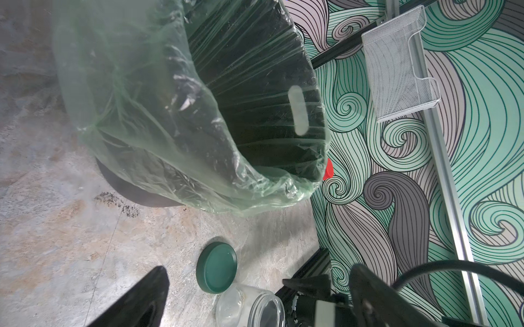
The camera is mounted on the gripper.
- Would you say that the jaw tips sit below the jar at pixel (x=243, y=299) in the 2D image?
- no
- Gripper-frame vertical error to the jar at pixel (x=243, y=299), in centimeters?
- 29.3 centimeters down
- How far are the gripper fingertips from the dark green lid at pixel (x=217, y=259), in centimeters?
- 28.3 centimeters
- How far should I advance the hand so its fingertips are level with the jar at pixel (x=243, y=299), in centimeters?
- 15.0 centimeters
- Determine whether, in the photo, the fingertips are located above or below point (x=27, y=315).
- above
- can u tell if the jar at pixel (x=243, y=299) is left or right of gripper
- left
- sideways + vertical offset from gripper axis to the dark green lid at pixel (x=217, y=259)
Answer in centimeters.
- 7.7 centimeters left / 21.1 centimeters down
